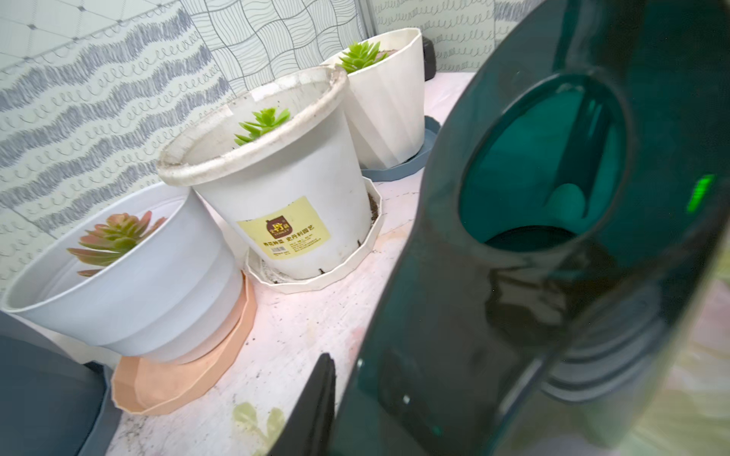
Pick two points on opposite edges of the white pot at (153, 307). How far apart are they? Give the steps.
Real size ≈ 14.2 cm
Edges: (80, 223), (170, 362)
Size in the image = √((170 − 80)² + (362 − 223)²) = 166 px
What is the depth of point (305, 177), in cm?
18.8
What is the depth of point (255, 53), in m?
0.564
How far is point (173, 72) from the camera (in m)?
0.491
